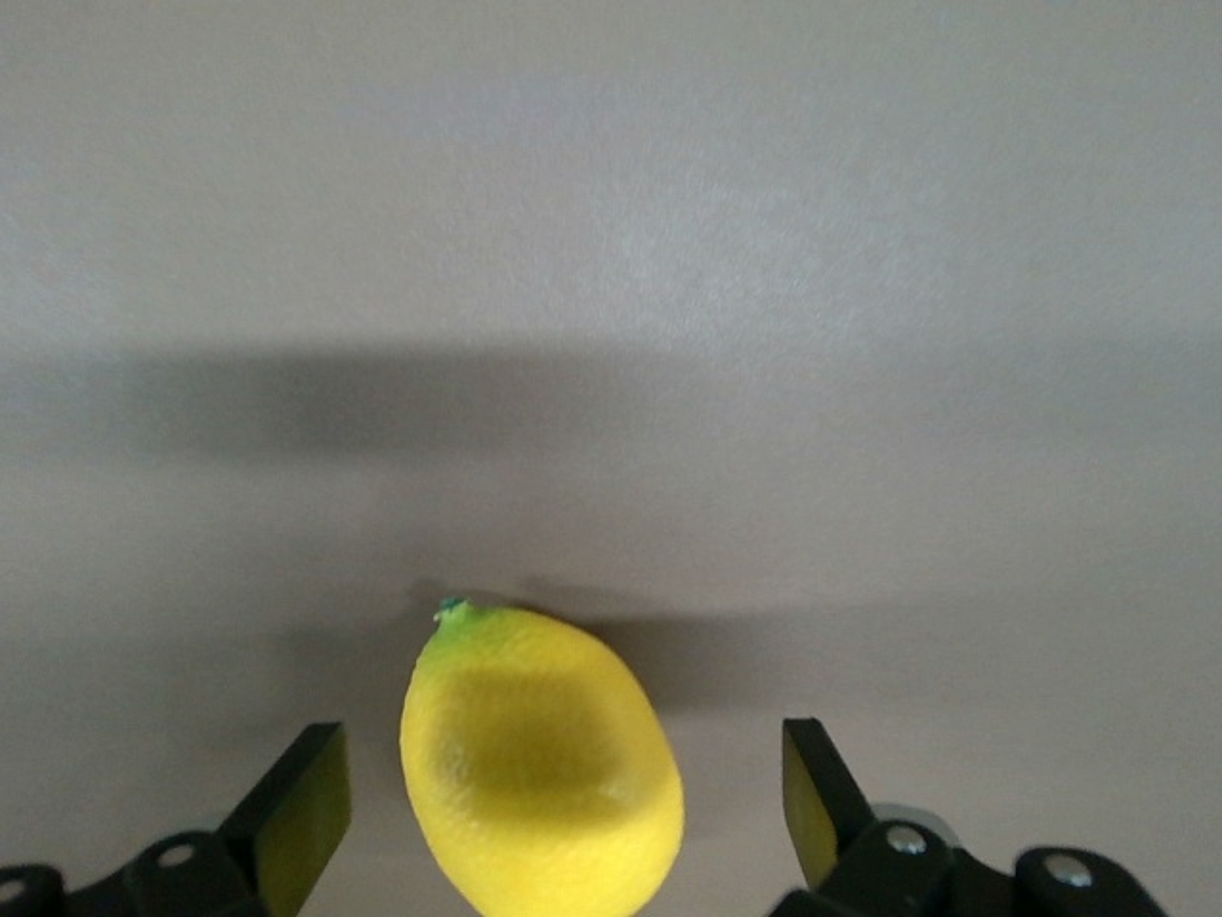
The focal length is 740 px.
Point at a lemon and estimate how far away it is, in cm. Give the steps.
Position in the image: (545, 788)
Edges: (403, 758), (673, 758)
Apparent size = 673 − 403 = 270 px
Physical size ≈ 6.0 cm
Distance from the camera = focal length × physical size / apparent size = 740 × 6.0 / 270 = 16.4 cm
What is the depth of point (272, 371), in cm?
18.4
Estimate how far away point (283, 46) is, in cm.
17.1
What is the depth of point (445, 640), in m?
0.176
